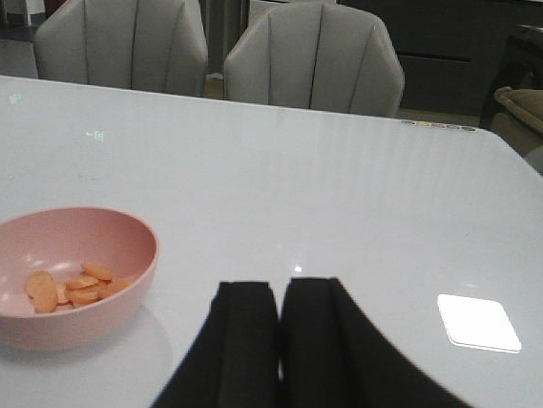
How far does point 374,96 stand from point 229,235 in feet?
2.87

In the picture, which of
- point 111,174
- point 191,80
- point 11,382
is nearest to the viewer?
point 11,382

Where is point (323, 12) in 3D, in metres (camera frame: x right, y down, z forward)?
(0.147, -0.533, 1.301)

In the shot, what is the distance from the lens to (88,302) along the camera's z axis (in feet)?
1.17

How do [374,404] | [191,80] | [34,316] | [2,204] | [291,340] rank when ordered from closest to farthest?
[374,404] < [291,340] < [34,316] < [2,204] < [191,80]

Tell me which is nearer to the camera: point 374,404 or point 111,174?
point 374,404

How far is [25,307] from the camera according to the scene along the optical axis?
35.5 centimetres

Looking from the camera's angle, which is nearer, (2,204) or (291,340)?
(291,340)

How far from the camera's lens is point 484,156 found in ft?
2.49

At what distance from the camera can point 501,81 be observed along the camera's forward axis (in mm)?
1997

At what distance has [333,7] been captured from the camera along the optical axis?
1.31 metres

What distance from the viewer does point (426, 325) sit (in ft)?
1.29

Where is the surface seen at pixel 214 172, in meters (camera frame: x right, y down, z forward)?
(-0.076, -0.042, 0.617)

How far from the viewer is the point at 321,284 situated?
118 millimetres

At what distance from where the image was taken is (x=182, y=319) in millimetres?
370

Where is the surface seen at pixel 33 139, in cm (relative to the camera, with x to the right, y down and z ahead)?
(-33.3, -9.1, 65.9)

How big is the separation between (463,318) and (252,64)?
994mm

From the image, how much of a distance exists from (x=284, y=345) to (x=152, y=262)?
24.7cm

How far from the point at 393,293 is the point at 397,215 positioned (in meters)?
0.15

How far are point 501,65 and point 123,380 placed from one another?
7.141ft

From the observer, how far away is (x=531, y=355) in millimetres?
375

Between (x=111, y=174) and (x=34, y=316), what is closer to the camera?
(x=34, y=316)

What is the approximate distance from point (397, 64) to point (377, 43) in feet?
0.27
